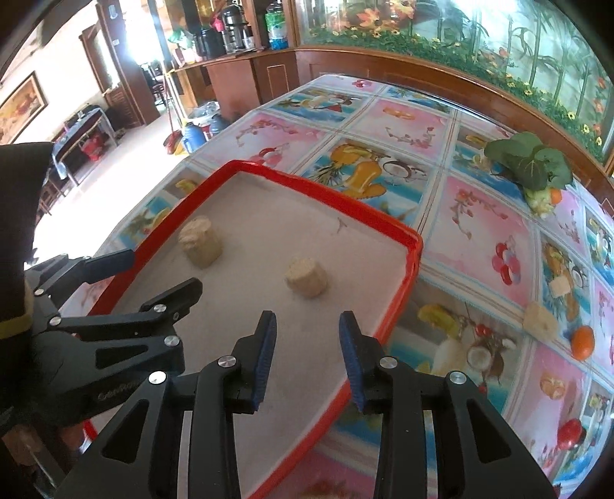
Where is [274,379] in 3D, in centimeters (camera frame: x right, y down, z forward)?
(-2.0, 7.9, 13.8)

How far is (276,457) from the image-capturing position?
10.9 cm

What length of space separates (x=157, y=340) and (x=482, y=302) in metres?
0.218

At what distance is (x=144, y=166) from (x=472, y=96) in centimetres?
249.6

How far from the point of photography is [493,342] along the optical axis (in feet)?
0.427

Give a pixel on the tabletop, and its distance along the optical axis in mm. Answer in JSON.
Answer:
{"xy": [480, 231], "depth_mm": 183}

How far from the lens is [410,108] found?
302mm

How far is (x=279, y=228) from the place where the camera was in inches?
7.86

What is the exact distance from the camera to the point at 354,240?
0.612 ft

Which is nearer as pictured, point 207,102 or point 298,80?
point 298,80

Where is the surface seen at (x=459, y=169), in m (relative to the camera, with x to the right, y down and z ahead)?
(0.190, -0.107, 0.231)

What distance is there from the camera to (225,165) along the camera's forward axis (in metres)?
0.215

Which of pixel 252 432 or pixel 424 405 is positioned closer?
pixel 424 405

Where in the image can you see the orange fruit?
(582, 341)

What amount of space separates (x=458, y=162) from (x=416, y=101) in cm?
16.2

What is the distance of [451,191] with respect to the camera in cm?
21.1

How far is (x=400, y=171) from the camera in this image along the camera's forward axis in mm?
232

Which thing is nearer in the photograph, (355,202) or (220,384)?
(220,384)

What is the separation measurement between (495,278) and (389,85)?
1.306 feet
